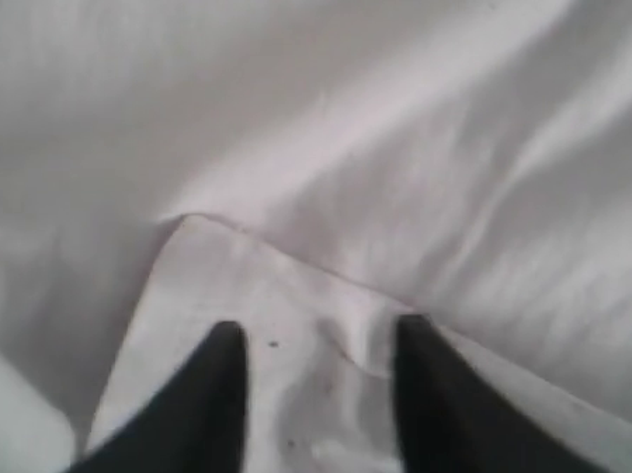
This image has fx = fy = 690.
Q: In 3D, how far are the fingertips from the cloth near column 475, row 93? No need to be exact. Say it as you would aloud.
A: Three inches.
